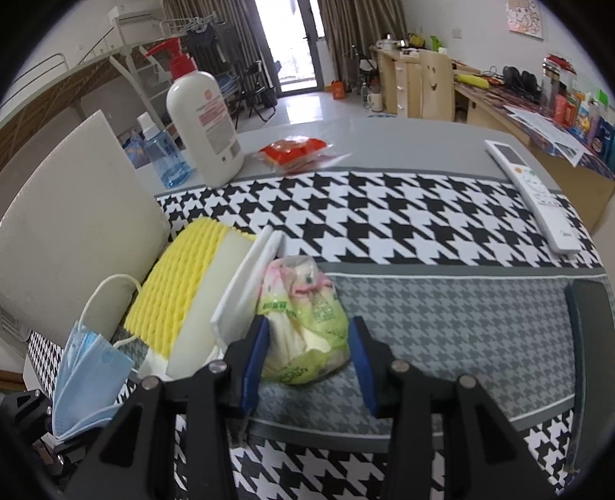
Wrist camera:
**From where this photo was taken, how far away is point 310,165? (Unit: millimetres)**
253 millimetres, roughly.

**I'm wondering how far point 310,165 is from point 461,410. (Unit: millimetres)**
259 millimetres or so.

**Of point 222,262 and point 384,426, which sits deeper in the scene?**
I'd go with point 222,262.

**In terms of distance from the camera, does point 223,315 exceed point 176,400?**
yes

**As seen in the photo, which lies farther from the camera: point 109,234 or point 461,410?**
Point 109,234 is the more distant one.

